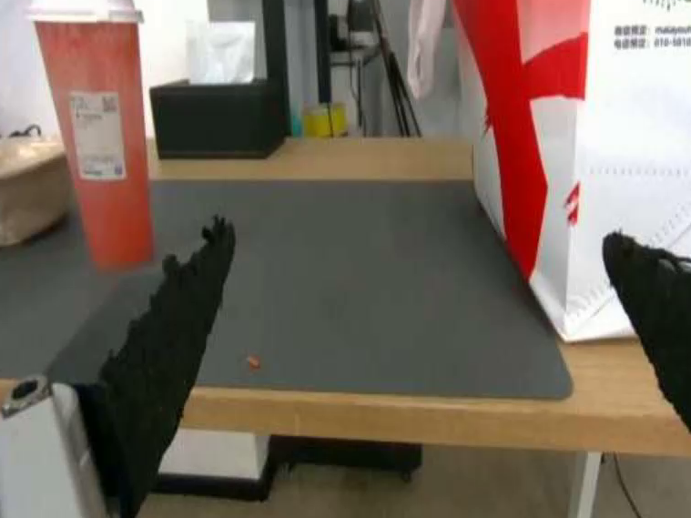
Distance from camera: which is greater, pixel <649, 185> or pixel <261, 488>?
Pixel <261, 488> is deeper.
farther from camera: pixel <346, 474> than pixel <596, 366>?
Yes.
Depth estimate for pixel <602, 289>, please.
The depth is 29.8 cm.
